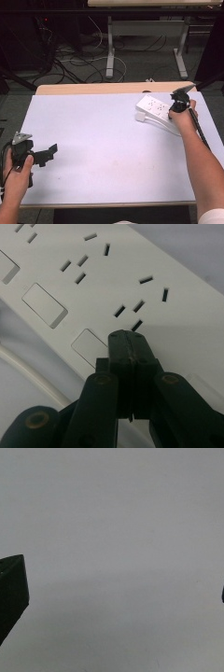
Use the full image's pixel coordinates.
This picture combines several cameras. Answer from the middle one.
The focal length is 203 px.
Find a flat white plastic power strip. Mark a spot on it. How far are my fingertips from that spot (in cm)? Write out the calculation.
Where the fingertips would meet: at (122, 351), depth: about 11.2 cm
Flat white plastic power strip: at (190, 312), depth: about 10.8 cm
Ahead = object depth - fingertip depth = 10.8 - 11.2 = -0.4 cm
Right of the fingertips: about 3.5 cm
Down from the fingertips: about -2.1 cm
Total distance = sqrt(ahead^2 + right^2 + down^2) = sqrt((-0.4)^2 + 3.5^2 + (-2.1)^2) = 4.1 cm
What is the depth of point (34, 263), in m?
0.126
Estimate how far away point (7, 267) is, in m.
0.128
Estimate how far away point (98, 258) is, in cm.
12.0
